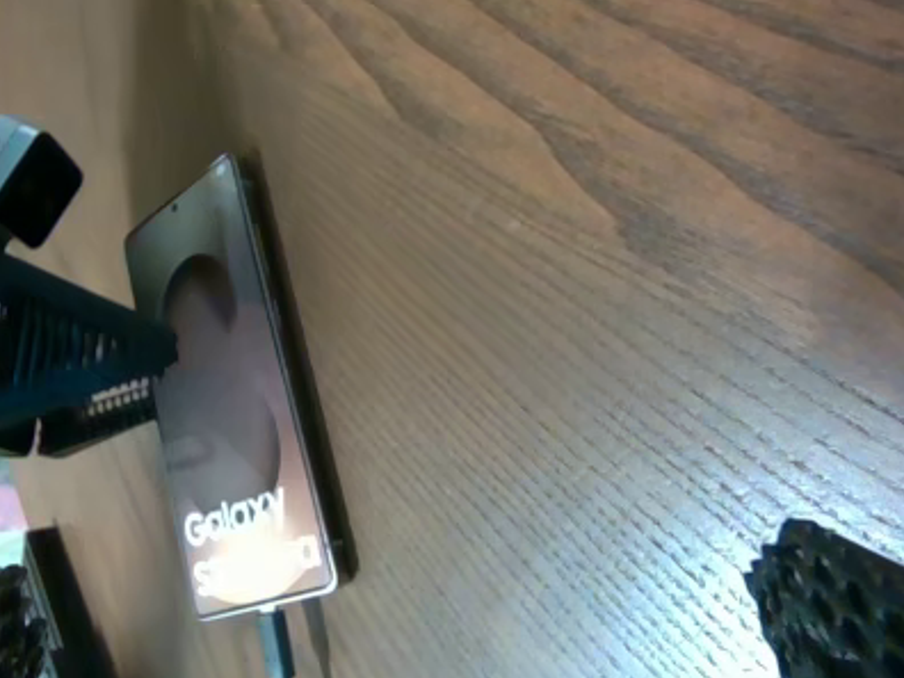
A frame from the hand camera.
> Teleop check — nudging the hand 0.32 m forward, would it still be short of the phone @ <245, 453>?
no
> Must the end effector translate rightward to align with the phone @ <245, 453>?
no
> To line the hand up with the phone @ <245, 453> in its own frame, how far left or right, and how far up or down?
left: 0.045 m, then down: 0.077 m
